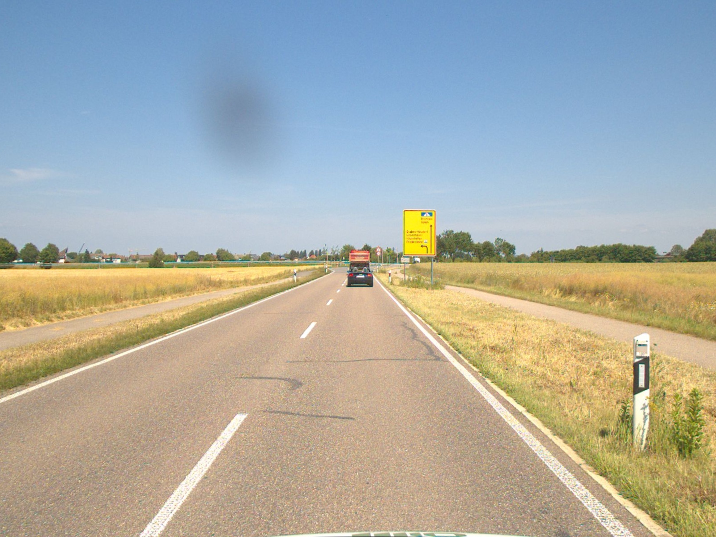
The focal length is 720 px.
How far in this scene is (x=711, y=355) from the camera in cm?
1407

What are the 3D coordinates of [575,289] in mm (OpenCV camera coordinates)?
(10996, 998, 36276)

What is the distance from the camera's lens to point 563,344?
47.8 ft

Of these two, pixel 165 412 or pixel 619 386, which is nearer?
pixel 165 412

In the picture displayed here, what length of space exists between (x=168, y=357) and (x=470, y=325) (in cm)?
900

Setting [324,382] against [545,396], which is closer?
[545,396]

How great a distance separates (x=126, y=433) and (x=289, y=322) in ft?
40.7

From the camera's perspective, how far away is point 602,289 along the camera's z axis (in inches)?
1294

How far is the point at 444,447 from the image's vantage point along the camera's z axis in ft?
20.1

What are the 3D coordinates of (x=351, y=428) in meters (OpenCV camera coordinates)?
(-0.06, 1.46, 6.91)

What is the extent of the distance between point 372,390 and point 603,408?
2.73m

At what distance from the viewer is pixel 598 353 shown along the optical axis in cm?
1359

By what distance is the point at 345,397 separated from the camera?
27.6 feet

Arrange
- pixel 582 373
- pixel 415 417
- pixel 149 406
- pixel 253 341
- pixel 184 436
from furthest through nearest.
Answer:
1. pixel 253 341
2. pixel 582 373
3. pixel 149 406
4. pixel 415 417
5. pixel 184 436

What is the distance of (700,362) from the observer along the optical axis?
12840 mm

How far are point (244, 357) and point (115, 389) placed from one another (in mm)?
3221

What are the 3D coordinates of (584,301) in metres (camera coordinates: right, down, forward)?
(10.20, 1.40, 32.31)

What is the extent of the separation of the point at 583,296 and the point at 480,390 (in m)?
26.0

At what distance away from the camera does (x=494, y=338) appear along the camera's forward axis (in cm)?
1546

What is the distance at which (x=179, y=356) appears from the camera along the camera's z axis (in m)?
12.2

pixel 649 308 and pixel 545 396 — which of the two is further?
pixel 649 308

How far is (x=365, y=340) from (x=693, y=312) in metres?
11.9

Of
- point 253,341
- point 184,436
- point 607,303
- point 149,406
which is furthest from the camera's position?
point 607,303
